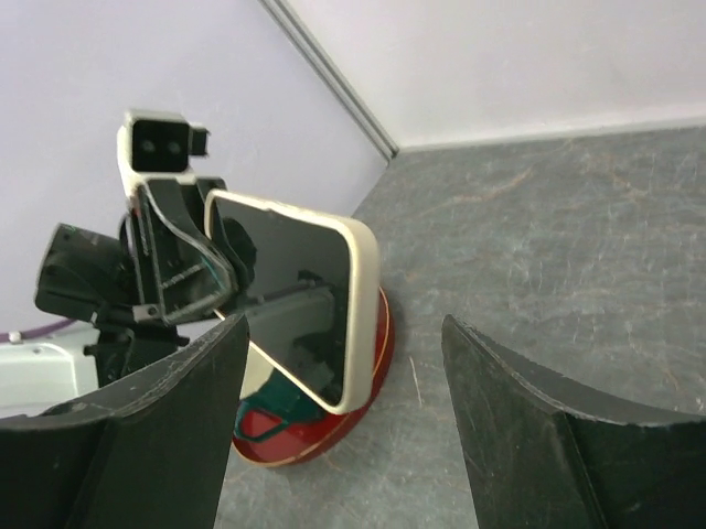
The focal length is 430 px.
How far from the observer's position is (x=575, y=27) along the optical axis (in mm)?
494

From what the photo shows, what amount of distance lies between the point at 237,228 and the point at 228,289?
3.2cm

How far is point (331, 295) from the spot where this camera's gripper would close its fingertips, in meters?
0.013

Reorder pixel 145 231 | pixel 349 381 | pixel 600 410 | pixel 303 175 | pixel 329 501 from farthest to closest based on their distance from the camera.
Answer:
1. pixel 303 175
2. pixel 329 501
3. pixel 145 231
4. pixel 349 381
5. pixel 600 410

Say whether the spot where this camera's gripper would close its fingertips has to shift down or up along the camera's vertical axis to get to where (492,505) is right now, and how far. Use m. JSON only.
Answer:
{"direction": "down", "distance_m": 0.034}

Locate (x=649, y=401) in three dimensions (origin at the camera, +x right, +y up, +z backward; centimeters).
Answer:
(23.2, -10.6, -33.2)

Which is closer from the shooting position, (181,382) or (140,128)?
(181,382)

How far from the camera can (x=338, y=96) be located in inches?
34.27

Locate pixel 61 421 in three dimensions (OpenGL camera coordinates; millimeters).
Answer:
(-44, -24, -65)

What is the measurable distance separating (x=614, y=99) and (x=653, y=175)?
0.448ft

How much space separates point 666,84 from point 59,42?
804mm

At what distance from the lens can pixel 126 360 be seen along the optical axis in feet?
1.176

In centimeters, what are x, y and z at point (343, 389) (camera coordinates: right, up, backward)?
(-0.3, -4.5, -15.5)

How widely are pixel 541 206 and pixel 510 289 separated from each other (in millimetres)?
126

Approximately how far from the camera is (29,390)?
347 mm

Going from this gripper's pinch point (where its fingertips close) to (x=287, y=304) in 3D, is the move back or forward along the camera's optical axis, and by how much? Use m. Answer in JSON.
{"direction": "forward", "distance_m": 0.038}

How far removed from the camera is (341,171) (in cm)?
91.0

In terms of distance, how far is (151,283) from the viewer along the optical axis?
29.0 cm

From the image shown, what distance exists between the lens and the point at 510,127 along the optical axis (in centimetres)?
68.4

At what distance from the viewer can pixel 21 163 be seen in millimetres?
620

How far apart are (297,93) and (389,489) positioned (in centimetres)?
70.1

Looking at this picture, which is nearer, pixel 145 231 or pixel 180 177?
pixel 145 231

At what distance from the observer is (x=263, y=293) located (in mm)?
208

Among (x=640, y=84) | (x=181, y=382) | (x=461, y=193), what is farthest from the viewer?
(x=461, y=193)

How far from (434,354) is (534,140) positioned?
358 mm

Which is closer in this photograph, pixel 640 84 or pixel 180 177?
pixel 180 177

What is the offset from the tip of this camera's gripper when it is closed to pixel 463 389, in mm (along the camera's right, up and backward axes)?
(33, -14, 29)
